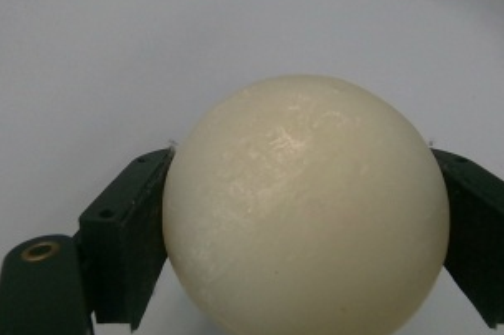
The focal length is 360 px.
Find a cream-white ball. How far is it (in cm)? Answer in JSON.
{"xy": [305, 206], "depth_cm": 6.9}
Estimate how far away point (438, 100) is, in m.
0.181
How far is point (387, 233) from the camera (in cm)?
7.0
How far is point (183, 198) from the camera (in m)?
0.077
